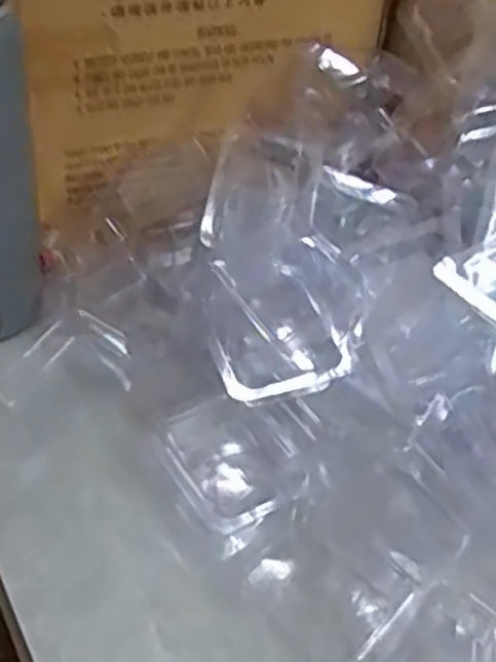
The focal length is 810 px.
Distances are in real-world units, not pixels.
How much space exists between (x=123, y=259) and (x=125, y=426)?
125 millimetres

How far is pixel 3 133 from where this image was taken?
1.620 ft

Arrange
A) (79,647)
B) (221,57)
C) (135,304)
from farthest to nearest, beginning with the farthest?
(221,57), (135,304), (79,647)

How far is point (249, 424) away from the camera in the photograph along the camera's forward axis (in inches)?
19.34

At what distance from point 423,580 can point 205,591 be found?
11.4cm

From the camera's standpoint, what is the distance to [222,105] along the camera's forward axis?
606 millimetres

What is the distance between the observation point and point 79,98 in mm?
559

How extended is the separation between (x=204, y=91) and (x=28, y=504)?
0.321 m

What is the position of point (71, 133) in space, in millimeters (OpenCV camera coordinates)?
(-128, -143, 573)

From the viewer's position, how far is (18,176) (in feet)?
1.687

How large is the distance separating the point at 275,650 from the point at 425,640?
74mm

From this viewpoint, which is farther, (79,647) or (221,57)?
(221,57)

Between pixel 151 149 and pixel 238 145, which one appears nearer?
pixel 238 145

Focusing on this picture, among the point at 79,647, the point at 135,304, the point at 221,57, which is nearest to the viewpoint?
the point at 79,647

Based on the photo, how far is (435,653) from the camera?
1.341 ft

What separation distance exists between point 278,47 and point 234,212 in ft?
0.505

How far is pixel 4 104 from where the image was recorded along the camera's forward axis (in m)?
0.478

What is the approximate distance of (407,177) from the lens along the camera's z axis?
532 millimetres

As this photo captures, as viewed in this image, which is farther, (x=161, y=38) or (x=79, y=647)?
(x=161, y=38)

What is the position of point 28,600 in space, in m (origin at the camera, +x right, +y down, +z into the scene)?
(-0.110, 0.134, 0.413)

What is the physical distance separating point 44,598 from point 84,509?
0.057 metres

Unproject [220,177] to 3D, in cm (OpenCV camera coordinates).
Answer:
(-1.9, -10.6, 54.7)

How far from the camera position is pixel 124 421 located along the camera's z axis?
1.606 feet
